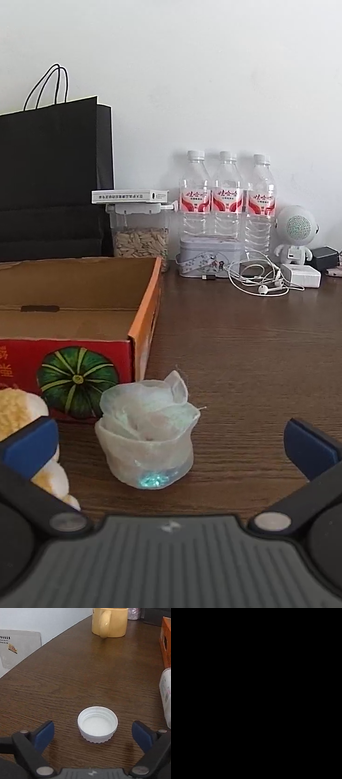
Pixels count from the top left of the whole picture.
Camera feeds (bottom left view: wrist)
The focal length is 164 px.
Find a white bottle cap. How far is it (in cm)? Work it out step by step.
Location: (97, 727)
Edge pixels: (77, 724), (117, 724)
Size in pixels = 117 - 77 = 40 px
Physical size ~ 4.1 cm
Distance from the camera = focal length * physical size / size in pixels = 164 * 4.1 / 40 = 16.8 cm
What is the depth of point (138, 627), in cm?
51.9
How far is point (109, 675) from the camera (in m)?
0.263
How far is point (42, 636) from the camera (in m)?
0.899
